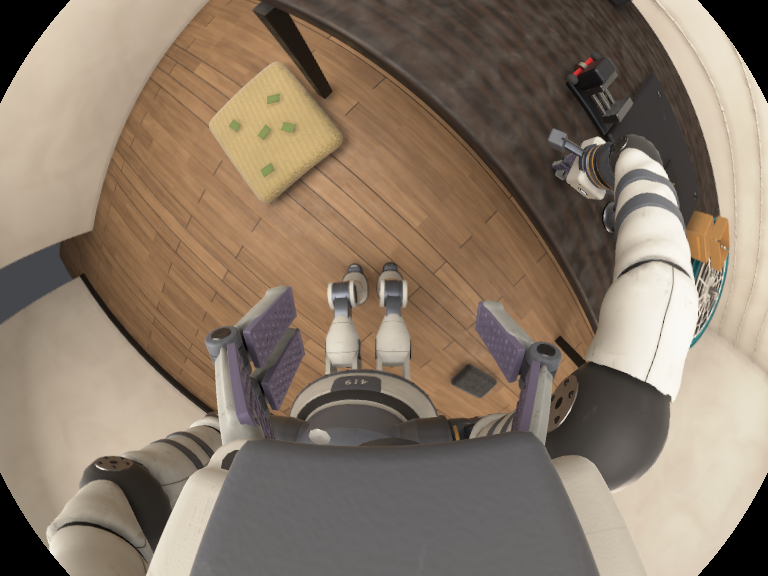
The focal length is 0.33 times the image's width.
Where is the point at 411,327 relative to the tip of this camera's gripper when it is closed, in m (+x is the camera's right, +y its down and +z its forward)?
(0.145, 0.191, 1.225)

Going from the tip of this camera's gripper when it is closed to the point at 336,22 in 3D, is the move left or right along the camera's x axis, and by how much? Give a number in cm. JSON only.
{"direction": "left", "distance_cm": 8.8}

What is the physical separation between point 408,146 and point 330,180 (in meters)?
0.383

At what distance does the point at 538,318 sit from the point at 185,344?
2365 mm

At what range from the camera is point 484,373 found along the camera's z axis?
1447 mm

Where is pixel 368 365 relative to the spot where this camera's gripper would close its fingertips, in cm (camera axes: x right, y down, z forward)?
(-9.2, 43.2, 132.0)

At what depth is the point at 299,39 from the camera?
0.450m

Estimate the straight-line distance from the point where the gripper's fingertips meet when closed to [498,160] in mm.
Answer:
408

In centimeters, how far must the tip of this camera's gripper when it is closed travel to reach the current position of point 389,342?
60.6

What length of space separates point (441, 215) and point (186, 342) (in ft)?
6.032

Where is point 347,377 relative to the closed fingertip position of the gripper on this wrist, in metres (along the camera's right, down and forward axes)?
(-0.074, 0.156, 0.350)

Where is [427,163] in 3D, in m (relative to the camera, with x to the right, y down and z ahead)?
(0.195, -0.559, 1.049)

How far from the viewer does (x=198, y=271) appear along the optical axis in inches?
48.29

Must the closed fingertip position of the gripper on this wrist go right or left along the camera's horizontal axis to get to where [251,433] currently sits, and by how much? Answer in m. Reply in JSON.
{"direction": "left", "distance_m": 0.034}

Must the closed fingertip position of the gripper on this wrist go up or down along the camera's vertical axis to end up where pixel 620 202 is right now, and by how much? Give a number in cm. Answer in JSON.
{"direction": "up", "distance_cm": 9.1}

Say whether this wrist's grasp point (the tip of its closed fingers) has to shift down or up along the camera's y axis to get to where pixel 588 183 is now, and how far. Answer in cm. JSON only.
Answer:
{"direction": "up", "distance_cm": 16.3}

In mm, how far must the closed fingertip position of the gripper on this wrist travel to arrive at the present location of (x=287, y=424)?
312

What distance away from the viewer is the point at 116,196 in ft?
3.297

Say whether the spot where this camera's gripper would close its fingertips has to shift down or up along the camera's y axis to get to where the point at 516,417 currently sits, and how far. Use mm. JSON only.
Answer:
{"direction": "down", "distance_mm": 20}

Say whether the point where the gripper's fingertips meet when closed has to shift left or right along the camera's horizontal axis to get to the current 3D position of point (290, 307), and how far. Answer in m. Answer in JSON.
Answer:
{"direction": "left", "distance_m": 0.051}
